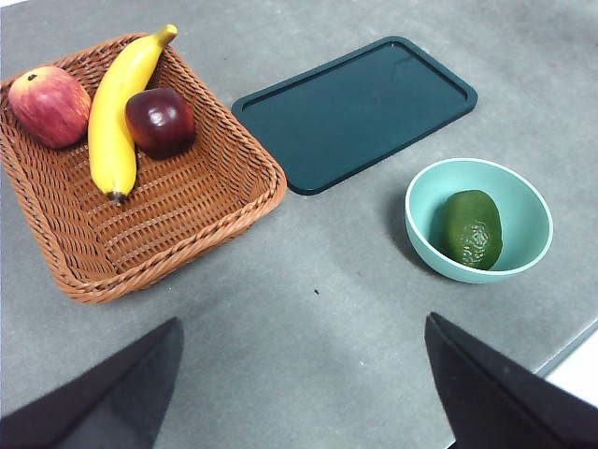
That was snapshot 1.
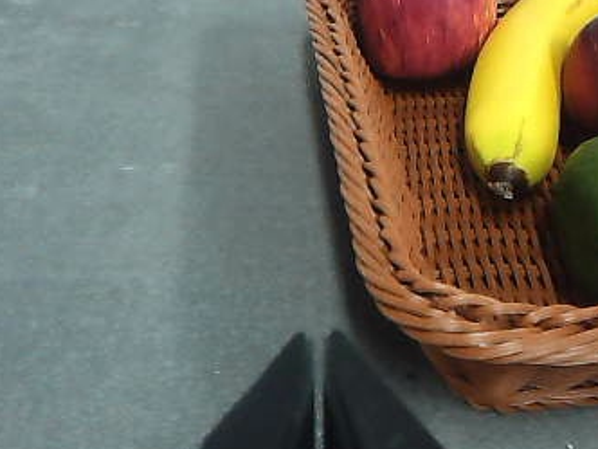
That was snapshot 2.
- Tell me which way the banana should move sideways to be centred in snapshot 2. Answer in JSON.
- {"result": "left"}
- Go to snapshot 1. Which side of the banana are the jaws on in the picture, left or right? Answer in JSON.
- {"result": "right"}
